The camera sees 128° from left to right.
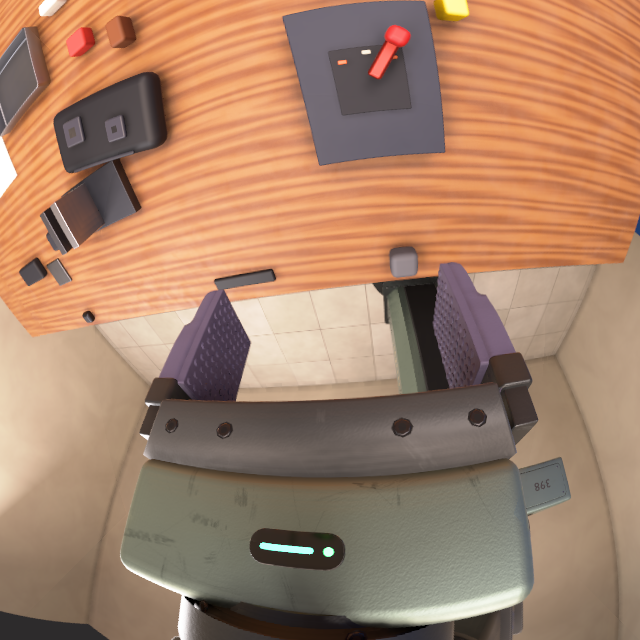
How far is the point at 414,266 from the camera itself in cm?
42.8

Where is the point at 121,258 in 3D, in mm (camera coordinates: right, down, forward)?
(-406, -126, 480)

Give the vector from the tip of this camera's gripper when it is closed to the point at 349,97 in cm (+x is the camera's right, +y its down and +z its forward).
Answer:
(2.7, -24.2, 12.0)

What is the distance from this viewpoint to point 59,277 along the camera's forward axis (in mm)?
507

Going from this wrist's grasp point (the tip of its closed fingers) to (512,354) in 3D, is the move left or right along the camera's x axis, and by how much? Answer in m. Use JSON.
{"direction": "right", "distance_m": 0.050}

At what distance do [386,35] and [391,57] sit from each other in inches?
1.06

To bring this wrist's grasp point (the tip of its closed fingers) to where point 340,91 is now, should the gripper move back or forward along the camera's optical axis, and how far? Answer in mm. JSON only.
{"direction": "forward", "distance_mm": 116}

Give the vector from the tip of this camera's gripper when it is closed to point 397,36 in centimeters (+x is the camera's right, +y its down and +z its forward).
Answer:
(6.8, -26.4, 3.9)

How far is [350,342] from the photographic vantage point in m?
1.79

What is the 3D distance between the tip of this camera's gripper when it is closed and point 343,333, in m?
1.61

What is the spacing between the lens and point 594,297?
1.25 m

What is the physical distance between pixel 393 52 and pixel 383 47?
0.037ft

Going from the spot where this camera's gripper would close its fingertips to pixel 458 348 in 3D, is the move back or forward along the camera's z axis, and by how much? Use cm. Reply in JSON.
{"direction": "back", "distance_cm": 3.8}

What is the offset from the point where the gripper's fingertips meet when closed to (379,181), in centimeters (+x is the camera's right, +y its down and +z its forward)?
(7.9, -19.2, 23.9)

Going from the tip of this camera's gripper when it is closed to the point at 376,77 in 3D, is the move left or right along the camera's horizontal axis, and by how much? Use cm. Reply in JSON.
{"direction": "right", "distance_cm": 5.2}

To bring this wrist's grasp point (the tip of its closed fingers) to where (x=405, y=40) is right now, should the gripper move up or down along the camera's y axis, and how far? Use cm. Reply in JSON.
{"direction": "up", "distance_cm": 26.3}

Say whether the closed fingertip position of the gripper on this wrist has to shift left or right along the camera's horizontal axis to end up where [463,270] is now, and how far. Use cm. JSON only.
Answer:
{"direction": "right", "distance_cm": 5.1}

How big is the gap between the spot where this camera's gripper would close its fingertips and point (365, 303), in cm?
145.1

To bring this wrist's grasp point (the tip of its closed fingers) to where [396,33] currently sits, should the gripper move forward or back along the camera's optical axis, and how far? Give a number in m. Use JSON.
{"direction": "forward", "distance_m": 0.037}

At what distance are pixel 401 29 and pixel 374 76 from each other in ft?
0.20
